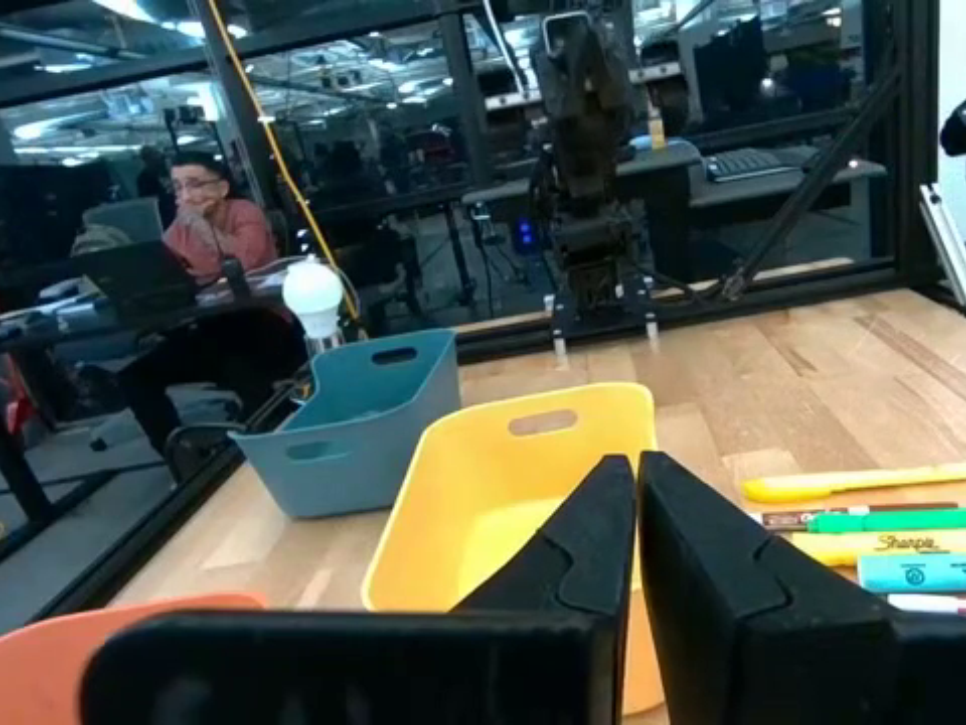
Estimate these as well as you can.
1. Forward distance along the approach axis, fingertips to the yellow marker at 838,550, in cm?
The yellow marker at 838,550: 18.8 cm.
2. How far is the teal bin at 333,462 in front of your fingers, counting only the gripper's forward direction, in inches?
12.4 in forward.
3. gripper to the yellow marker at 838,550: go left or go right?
Should be right.
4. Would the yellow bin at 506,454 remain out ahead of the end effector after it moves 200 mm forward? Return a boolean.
True
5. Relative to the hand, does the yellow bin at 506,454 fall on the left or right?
From what I can see, left.
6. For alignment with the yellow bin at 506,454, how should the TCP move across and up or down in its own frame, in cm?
The in-plane displacement from the gripper axis to the yellow bin at 506,454 amounts to 5.9 cm to the left and 14.9 cm down.
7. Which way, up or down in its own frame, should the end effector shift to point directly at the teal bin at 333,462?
For pointing at the teal bin at 333,462, the required vertical shift in the gripper frame is down.
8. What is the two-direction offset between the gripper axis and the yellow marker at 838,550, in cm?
You'd move 12.4 cm to the right and 14.8 cm down.
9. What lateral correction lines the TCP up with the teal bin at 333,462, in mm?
Around 186 mm to the left.
